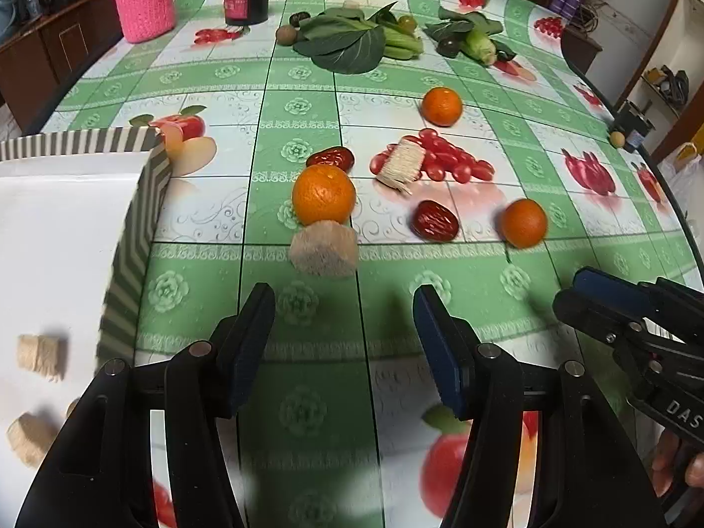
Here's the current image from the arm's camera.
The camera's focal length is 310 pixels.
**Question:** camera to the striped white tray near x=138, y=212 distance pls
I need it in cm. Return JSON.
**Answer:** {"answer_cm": 12.6}

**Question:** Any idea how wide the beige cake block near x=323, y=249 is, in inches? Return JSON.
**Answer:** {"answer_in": 1.3}

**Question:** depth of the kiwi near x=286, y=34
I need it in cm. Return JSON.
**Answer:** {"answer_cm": 27.1}

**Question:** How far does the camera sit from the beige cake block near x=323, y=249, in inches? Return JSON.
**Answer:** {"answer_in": 5.2}

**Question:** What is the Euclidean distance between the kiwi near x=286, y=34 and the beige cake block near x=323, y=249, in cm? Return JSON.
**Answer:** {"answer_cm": 25.1}

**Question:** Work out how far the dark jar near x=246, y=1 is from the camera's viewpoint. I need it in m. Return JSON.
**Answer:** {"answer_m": 0.284}

